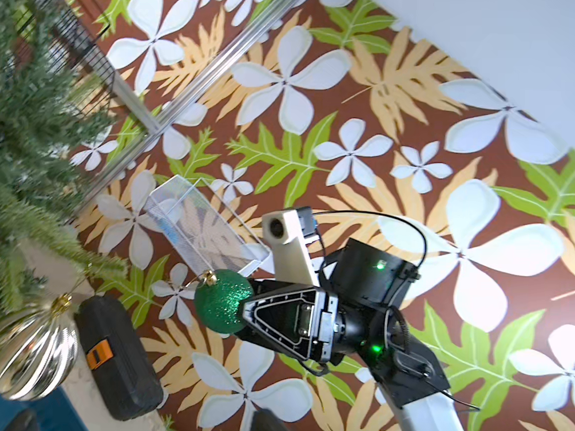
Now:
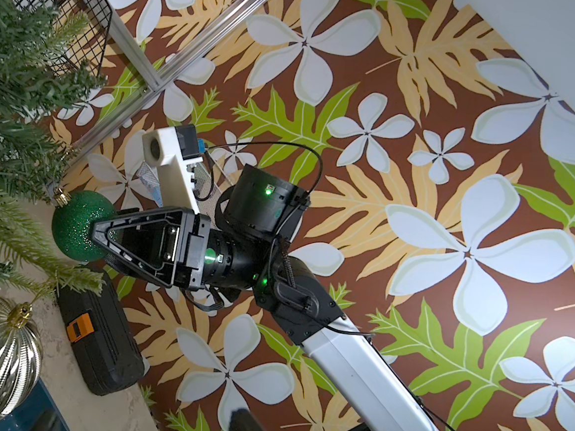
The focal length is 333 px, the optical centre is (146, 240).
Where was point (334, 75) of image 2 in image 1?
[314, 106]
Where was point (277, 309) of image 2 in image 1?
moved
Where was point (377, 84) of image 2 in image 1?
[354, 110]
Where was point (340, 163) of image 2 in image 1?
[330, 182]
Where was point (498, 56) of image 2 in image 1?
[457, 77]
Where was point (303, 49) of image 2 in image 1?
[284, 88]
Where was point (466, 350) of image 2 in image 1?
[474, 348]
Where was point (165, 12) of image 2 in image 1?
[159, 68]
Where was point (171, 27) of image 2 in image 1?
[165, 79]
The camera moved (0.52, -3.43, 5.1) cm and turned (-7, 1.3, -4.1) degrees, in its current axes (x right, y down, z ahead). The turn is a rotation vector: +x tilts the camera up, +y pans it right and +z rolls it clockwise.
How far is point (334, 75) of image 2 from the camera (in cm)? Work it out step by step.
Same point in image 1: (314, 106)
Lens distortion: small, but non-square pixels can throw off triangulation
Depth ≈ 70.7 cm
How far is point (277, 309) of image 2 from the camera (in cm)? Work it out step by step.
Same point in image 1: it moved, so can't triangulate
Depth ≈ 32.6 cm
